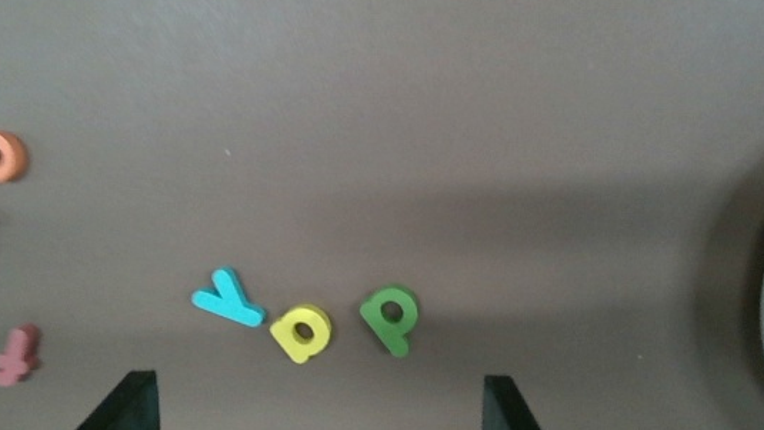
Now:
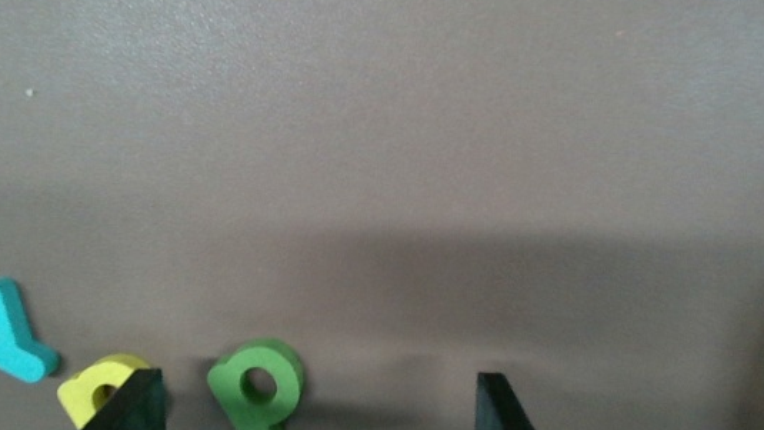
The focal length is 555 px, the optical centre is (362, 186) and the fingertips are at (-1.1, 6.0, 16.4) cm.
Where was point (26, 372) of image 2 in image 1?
[251, 321]
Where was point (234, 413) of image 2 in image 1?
[379, 330]
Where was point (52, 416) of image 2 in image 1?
[269, 346]
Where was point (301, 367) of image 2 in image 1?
[416, 298]
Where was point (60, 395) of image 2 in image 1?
[272, 332]
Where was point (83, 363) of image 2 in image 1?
[281, 312]
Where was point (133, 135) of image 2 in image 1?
[288, 146]
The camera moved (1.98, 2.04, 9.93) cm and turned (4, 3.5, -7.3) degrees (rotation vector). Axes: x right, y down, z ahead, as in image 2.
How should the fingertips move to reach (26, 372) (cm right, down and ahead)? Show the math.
In image 1: (251, 321)
Lens distortion: small
With the camera's turn undone = (251, 321) rotated by (-4, -3.5, 7.3) degrees = (193, 347)
Shift in x = 193 - 26 = 167 px
Pixels from centre = 193 - 362 = -169 px
Depth = (focal length × move right - pixels from centre × move ahead) / shift = (555 × 1.98 - (-169) × 9.93) / 167 = (1098.9 - (-1678.17)) / 167 = 2777.07 / 167 = 16.6 cm
Right of the camera ≈ -10.2 cm
Down from the camera ≈ 5.6 cm
Offset = (right, down, depth) - fingertips = (-10.2, 5.6, 16.6) - (-1.1, 6.0, 16.4) = (-9.1, -0.4, 0.2) cm
Between the fingers? no
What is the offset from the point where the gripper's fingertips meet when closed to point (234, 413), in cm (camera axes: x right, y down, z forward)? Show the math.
In image 1: (379, 330)
Lens distortion: small
With the camera's turn undone = (379, 330) rotated by (-4, -3.5, 7.3) degrees = (324, 371)
Shift in x = 324 - 234 = 90 px
Pixels from centre = 324 - 362 = -38 px
Depth = (focal length × move right - pixels from centre × move ahead) / shift = (555 × 1.98 - (-38) × 9.93) / 90 = (1098.9 - (-377.34)) / 90 = 1476.24 / 90 = 16.4 cm
Right of the camera = (x - centre x) × depth / focal length = (234 - 362) × 16.4 / 555 = -3.8 cm
Down from the camera = (y - centre y) × depth / focal length = (413 - 186) × 16.4 / 555 = 6.7 cm
Offset = (right, down, depth) - fingertips = (-3.8, 6.7, 16.4) - (-1.1, 6.0, 16.4) = (-2.7, 0.7, 0.0) cm
Between the fingers? maybe
